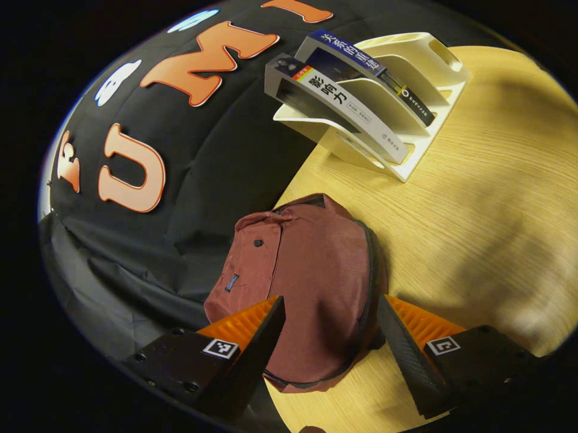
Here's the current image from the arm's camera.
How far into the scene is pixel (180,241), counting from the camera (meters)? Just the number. 0.664
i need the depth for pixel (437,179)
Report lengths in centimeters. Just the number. 17.9
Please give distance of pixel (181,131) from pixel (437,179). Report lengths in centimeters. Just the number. 60.4
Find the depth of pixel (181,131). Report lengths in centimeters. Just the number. 44.1
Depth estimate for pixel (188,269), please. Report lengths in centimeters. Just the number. 68.1
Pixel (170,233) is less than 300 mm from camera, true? no
